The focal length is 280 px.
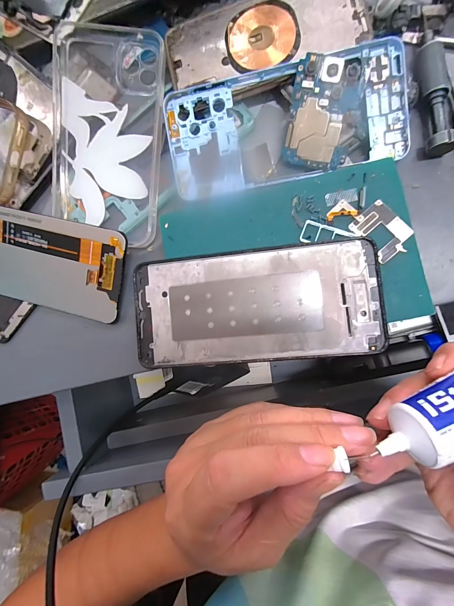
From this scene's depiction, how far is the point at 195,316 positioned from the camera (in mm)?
192

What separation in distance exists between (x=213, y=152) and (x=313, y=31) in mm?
106

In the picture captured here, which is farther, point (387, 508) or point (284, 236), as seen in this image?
point (387, 508)

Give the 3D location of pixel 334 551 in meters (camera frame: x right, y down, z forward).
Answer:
(0.094, 0.216, 0.244)

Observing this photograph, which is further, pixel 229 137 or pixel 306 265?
pixel 229 137

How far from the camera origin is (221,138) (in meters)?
0.207

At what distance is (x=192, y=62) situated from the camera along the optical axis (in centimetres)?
21.0

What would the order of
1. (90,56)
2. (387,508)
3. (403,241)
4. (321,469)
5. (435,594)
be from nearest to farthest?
(321,469)
(403,241)
(435,594)
(90,56)
(387,508)

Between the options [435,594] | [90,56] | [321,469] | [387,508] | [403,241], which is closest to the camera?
[321,469]

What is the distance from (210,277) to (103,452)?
0.242m

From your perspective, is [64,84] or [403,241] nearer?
[403,241]

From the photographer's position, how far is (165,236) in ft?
0.670

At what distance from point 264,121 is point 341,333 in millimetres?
167

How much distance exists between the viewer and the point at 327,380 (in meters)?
0.311

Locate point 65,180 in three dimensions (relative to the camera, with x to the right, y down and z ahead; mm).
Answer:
(-127, -97, 221)

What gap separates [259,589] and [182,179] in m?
0.331

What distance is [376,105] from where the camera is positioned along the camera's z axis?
19.3cm

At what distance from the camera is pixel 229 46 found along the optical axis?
0.206 meters

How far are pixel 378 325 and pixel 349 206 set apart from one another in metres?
0.080

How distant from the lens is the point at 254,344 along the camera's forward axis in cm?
18.5

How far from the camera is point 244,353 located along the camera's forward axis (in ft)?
0.609

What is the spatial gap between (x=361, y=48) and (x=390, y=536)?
38.4cm

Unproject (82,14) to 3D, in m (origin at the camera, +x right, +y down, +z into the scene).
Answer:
(-0.114, -0.226, 0.220)
